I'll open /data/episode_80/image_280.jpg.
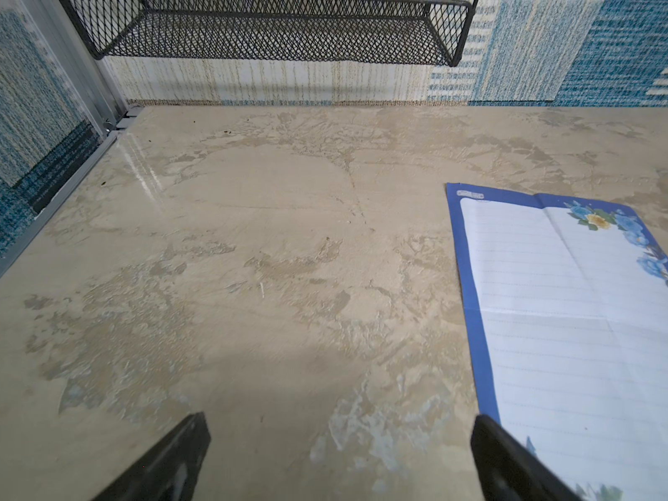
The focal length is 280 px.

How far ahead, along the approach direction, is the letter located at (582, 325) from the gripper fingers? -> 7.8 cm
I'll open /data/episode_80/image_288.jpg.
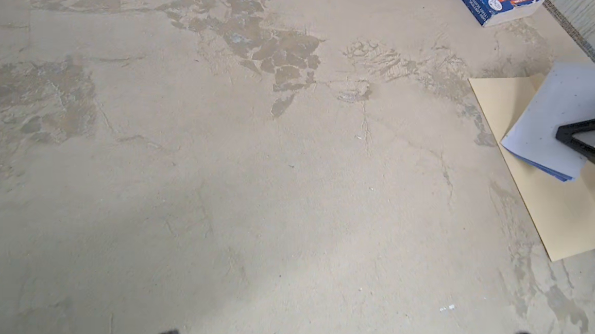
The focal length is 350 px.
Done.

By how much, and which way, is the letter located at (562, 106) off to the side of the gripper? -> right by 25.8 cm
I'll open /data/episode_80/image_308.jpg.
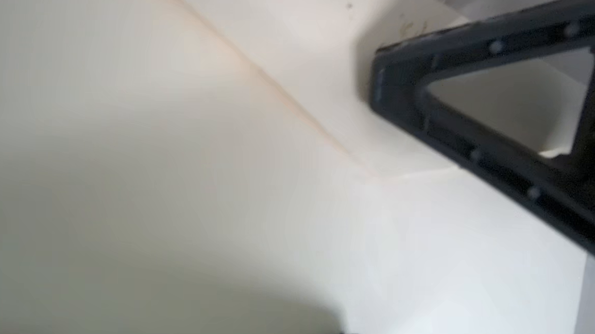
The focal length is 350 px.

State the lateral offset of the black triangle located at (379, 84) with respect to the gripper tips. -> right by 1.0 cm
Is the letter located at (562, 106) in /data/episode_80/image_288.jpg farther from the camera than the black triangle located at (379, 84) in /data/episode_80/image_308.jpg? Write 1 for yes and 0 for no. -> 1
